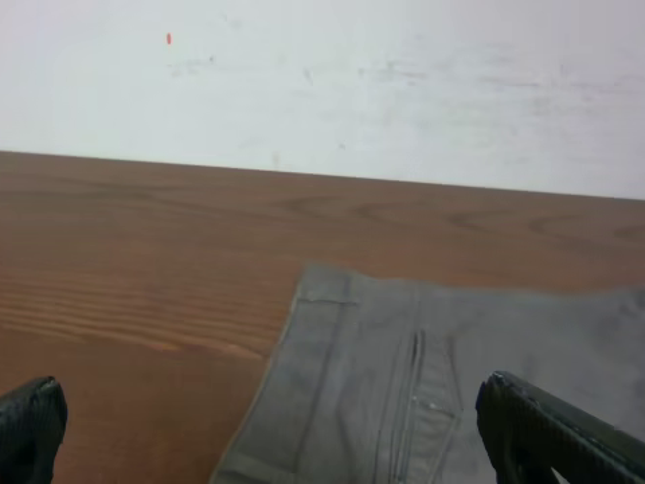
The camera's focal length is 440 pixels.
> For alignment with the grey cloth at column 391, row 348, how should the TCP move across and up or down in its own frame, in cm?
9.2 cm right, 14.9 cm down
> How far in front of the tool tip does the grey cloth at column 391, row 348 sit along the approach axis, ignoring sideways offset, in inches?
about 7.7 in
